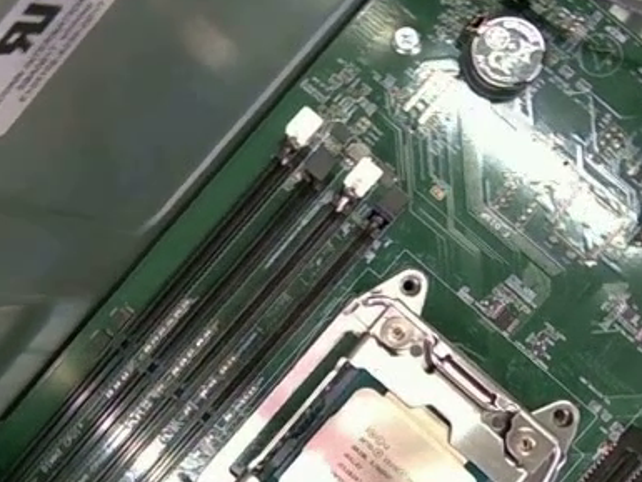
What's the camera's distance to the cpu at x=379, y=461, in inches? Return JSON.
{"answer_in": 7.0}

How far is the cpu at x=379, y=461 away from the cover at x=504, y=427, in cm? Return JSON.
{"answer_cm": 3.6}

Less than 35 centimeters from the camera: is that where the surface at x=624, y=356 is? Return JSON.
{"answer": true}

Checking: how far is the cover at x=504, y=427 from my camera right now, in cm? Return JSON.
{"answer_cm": 18.1}

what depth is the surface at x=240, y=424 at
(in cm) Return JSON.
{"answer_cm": 18.5}

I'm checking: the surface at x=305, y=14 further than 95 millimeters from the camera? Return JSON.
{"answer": true}

